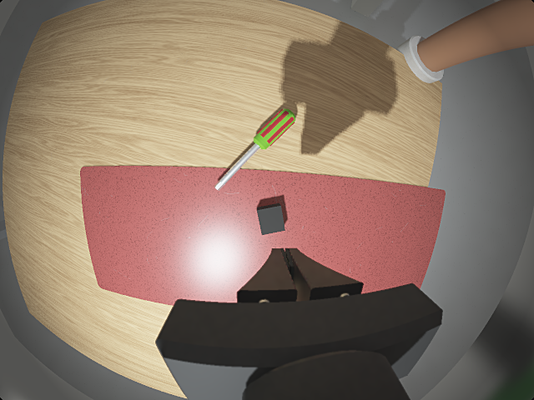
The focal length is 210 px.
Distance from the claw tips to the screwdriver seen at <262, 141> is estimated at 13.5 centimetres.
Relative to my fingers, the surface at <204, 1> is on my left.
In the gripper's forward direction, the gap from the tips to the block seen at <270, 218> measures 10.1 centimetres.
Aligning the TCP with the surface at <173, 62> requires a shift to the left.
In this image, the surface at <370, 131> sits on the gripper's right.
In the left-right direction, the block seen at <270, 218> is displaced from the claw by 0.4 centimetres to the left.
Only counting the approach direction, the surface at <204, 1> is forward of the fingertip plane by 12.2 centimetres.
